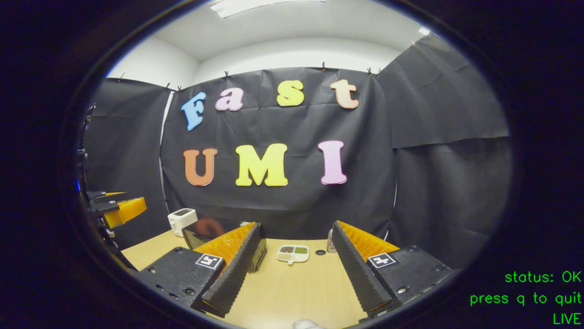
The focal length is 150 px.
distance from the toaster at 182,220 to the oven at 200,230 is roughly 326 mm
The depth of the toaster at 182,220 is 641 mm.
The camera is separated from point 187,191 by 800 mm.
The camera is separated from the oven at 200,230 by 483 mm.
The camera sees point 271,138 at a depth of 914 mm.
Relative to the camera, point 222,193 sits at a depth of 880 mm.
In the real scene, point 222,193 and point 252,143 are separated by 424 mm, point to point.
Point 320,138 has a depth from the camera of 887 mm.
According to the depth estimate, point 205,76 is 935 mm from the camera.
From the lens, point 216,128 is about 925 mm away.
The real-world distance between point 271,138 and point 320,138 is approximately 317 mm.
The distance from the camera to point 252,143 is 919 mm.
